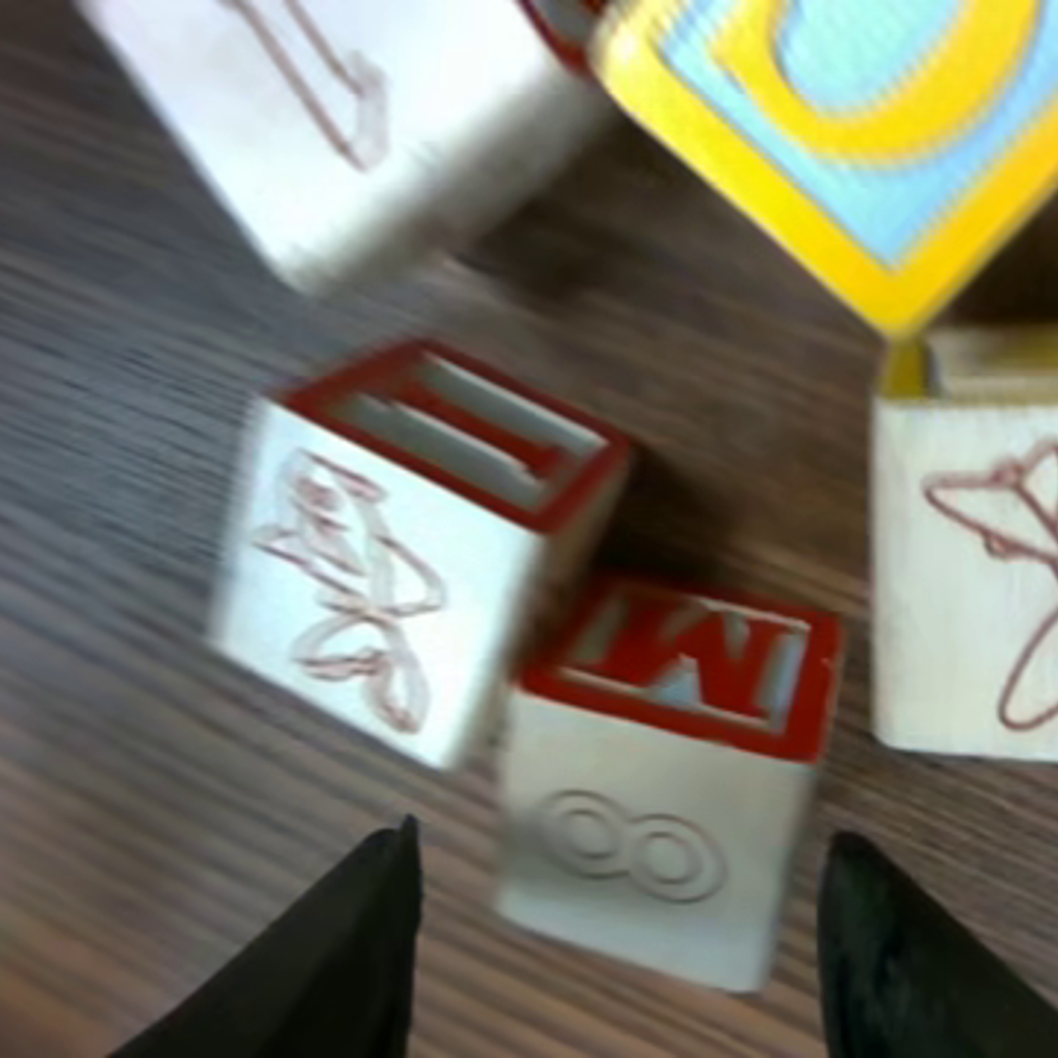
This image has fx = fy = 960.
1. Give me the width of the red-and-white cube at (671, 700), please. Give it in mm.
29 millimeters
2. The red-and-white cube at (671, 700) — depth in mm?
91 millimeters
